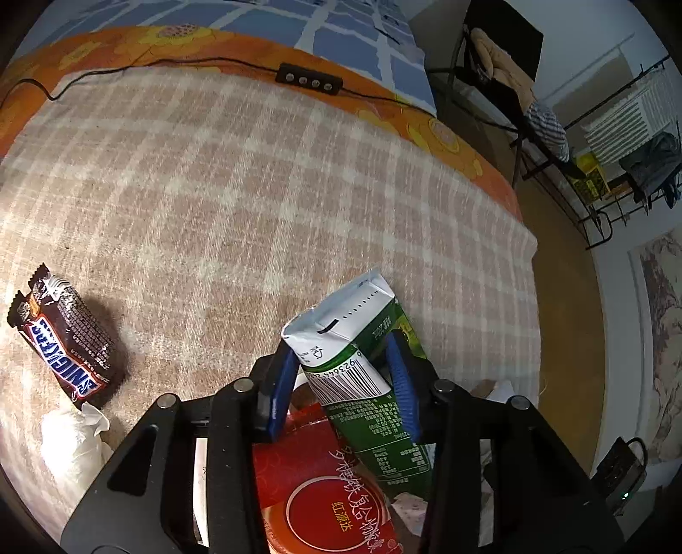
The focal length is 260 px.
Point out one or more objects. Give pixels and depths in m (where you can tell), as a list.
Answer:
- switch box [310, 79]: 0.214 m
- white crumpled wrapper [77, 442]
- red package [323, 490]: 0.096 m

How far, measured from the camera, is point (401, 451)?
97 millimetres

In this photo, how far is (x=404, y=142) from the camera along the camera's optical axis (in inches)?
9.13

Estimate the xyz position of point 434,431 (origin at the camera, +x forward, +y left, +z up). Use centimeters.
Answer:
(6.3, -2.7, -4.8)

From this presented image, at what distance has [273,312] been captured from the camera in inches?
5.65

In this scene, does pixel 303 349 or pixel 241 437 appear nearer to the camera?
pixel 241 437

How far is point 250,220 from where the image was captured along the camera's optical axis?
152 millimetres

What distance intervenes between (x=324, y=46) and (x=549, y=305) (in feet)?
4.308

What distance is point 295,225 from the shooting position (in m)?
0.165

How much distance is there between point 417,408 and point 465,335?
6.42 inches

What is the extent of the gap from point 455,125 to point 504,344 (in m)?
1.175

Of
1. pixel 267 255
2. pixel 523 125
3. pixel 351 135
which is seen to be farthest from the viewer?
pixel 523 125

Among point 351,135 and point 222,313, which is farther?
point 351,135

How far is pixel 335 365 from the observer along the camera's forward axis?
9.7 cm

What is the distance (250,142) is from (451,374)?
0.237 metres

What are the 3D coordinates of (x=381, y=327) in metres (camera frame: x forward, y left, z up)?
(0.121, -0.019, -0.027)

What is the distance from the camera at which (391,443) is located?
0.098 m

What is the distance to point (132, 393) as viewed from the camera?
0.094 meters
